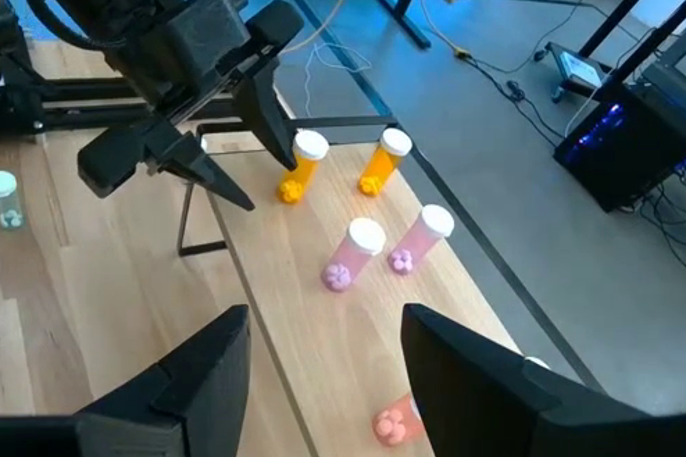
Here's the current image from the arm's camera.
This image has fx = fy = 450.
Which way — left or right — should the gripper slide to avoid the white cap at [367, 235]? left
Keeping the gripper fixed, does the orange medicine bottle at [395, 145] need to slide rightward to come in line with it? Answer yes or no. no
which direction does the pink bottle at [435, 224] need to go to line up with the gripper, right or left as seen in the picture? left
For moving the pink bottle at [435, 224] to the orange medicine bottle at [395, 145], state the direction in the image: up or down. up
